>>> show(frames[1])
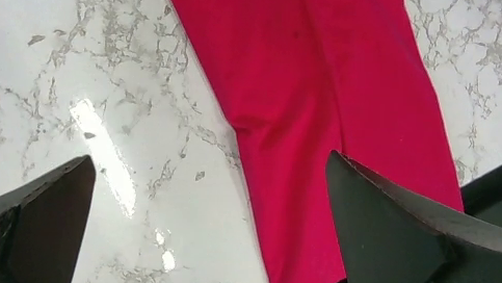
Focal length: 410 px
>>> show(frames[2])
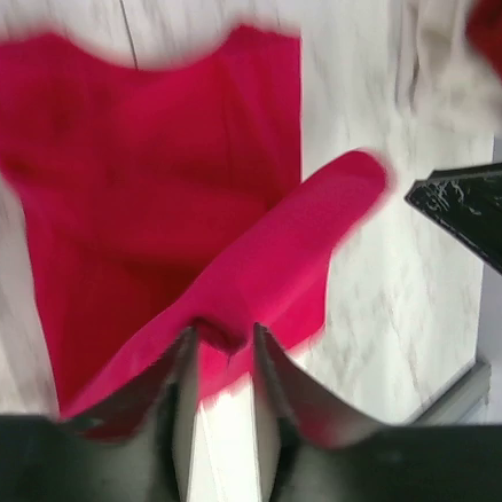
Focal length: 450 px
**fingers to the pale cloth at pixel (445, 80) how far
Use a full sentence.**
Measured from the fingertips, the pale cloth at pixel (445, 80) is 41.1 centimetres away.

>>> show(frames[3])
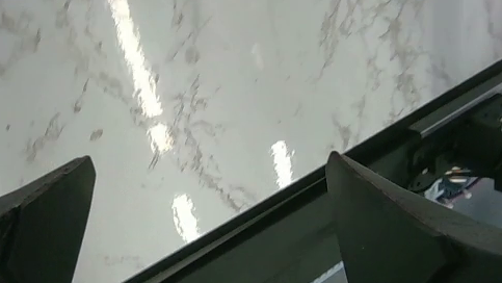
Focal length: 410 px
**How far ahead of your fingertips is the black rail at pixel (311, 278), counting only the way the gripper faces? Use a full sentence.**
Projected onto the approach axis, the distance from the fingertips to the black rail at pixel (311, 278) comes to 7.4 centimetres.

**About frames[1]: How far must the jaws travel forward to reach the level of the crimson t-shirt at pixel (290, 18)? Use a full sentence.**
The approach depth from the fingertips to the crimson t-shirt at pixel (290, 18) is about 20.9 centimetres.

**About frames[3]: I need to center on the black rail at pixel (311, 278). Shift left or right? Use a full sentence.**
Aligning the TCP with the black rail at pixel (311, 278) requires a shift to the right.

